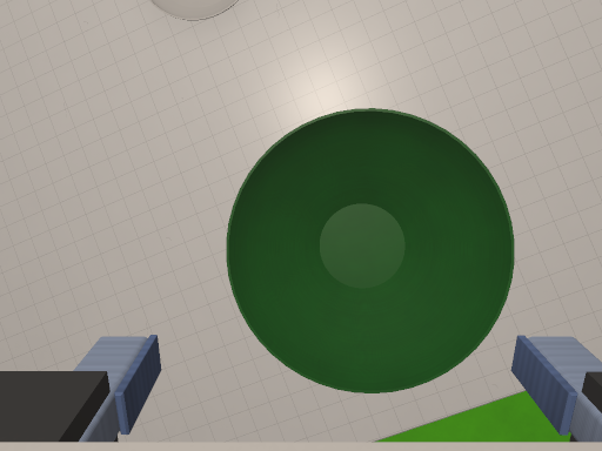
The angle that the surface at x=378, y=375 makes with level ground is 61 degrees.
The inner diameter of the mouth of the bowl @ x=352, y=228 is 251 mm.
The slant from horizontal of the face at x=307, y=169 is 51 degrees.
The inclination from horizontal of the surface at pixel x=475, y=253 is 54 degrees.
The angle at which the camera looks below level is 83 degrees.
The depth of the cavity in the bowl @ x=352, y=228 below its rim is 99 mm.
